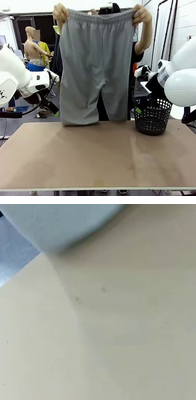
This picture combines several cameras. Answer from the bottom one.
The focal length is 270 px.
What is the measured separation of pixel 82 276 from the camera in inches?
22.15

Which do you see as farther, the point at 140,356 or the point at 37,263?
the point at 37,263

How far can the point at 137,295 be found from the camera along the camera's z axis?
0.50 metres

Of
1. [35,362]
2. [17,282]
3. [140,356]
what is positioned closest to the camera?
[140,356]

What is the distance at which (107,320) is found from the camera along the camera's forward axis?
507 millimetres

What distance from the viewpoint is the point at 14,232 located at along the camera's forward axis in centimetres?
208.7

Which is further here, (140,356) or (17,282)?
(17,282)

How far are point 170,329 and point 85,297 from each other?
0.597ft

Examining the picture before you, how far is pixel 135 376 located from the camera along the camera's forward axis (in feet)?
1.48

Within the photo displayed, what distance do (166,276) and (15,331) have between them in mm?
345

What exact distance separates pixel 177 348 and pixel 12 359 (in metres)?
0.35

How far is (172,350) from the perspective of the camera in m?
0.44

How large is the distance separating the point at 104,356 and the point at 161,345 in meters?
0.11

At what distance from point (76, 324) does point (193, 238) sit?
0.927ft

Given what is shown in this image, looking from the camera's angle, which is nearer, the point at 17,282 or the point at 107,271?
the point at 107,271

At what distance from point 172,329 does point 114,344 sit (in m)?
0.11

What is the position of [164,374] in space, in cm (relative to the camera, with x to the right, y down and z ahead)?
(10.9, 12.0, 43.2)

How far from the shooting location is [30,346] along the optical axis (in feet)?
1.83

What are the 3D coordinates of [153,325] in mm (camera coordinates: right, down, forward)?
(97, 40, 467)

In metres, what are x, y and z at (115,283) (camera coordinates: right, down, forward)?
(0.033, -0.037, 0.526)

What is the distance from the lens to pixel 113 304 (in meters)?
0.51

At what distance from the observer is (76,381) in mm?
492

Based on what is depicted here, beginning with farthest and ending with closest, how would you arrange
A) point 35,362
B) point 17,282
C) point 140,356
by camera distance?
point 17,282 > point 35,362 > point 140,356
